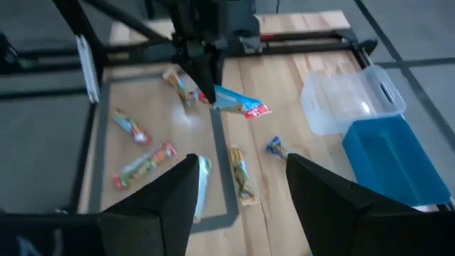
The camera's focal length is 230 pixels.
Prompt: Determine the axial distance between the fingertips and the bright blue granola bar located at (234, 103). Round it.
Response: Roughly 18 centimeters.

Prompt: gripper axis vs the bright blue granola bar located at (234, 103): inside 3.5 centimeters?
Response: yes

